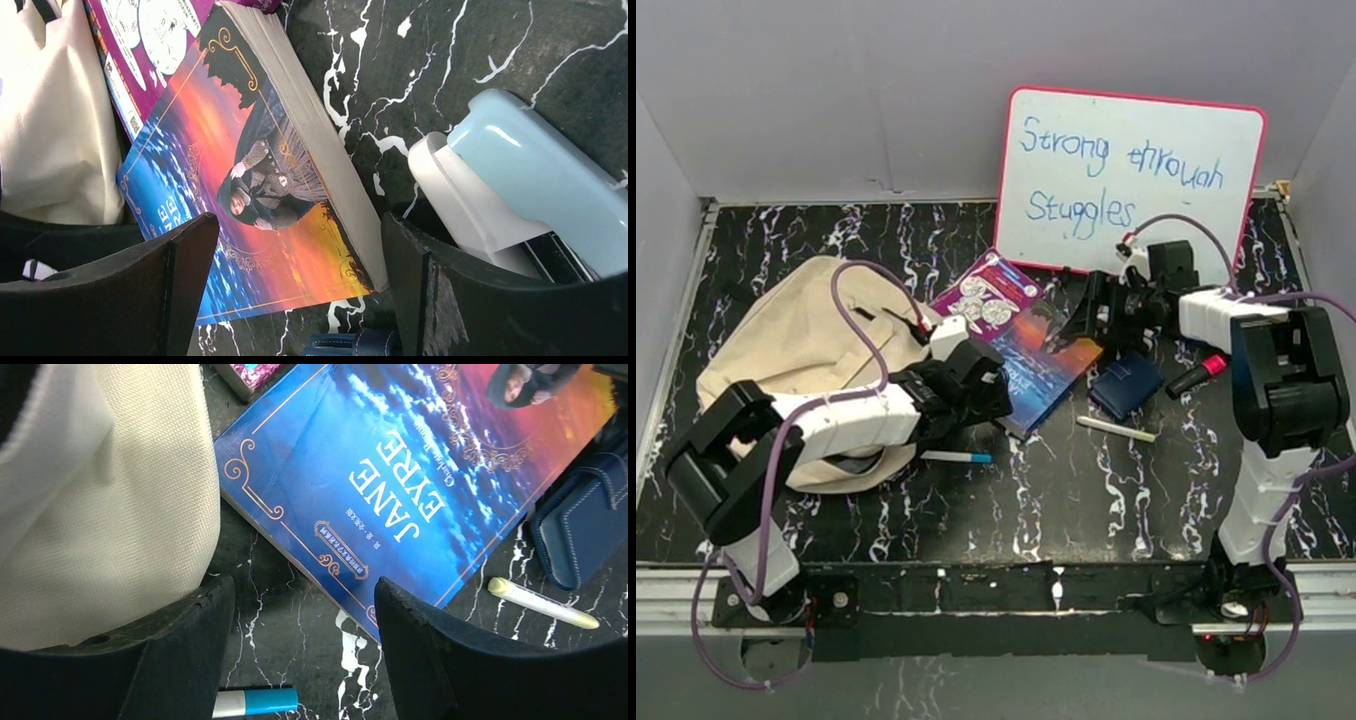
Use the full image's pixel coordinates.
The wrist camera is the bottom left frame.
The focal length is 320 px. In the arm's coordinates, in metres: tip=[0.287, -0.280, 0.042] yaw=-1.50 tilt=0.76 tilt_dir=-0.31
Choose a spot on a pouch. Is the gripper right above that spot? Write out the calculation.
Pouch: at (585, 527)
Going straight down, the gripper lands at: (286, 569)
Error right in the image ~ 0.202 m
Error up in the image ~ 0.019 m
Image right, in the arm's axes = (cos(yaw), sin(yaw)) = (cos(-1.50), sin(-1.50)) = (0.071, -0.997)
Image up, in the arm's axes = (-sin(yaw), cos(yaw)) = (0.997, 0.071)
Move = error right * image right + error up * image up = 0.202 * (0.071, -0.997) + 0.019 * (0.997, 0.071) = (0.033, -0.200) m
New position = tip + move = (0.287, -0.280) + (0.033, -0.200) = (0.320, -0.480) m
Length of the move = sqrt(0.033**2 + (-0.200)**2) = 0.203 m
Lined up (within 0.02 m)? 0.203 >= 0.02, so no
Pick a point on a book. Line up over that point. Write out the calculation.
Book: at (415, 490)
Going straight down, the gripper lands at: (286, 569)
Error right in the image ~ 0.058 m
Error up in the image ~ 0.043 m
Image right, in the arm's axes = (cos(yaw), sin(yaw)) = (cos(-1.50), sin(-1.50)) = (0.071, -0.997)
Image up, in the arm's axes = (-sin(yaw), cos(yaw)) = (0.997, 0.071)
Move = error right * image right + error up * image up = 0.058 * (0.071, -0.997) + 0.043 * (0.997, 0.071) = (0.047, -0.055) m
New position = tip + move = (0.287, -0.280) + (0.047, -0.055) = (0.334, -0.335) m
Length of the move = sqrt(0.047**2 + (-0.055)**2) = 0.072 m
Already lined up (within 0.02 m)? 0.072 >= 0.02, so no
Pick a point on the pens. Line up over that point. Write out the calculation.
Pens: at (544, 603)
Going straight down, the gripper lands at: (286, 569)
Error right in the image ~ 0.195 m
Error up in the image ~ -0.039 m
Image right, in the arm's axes = (cos(yaw), sin(yaw)) = (cos(-1.50), sin(-1.50)) = (0.071, -0.997)
Image up, in the arm's axes = (-sin(yaw), cos(yaw)) = (0.997, 0.071)
Move = error right * image right + error up * image up = 0.195 * (0.071, -0.997) + (-0.039) * (0.997, 0.071) = (-0.025, -0.197) m
New position = tip + move = (0.287, -0.280) + (-0.025, -0.197) = (0.262, -0.477) m
Length of the move = sqrt((-0.025)**2 + (-0.197)**2) = 0.199 m
Already lined up (within 0.02 m)? 0.199 >= 0.02, so no
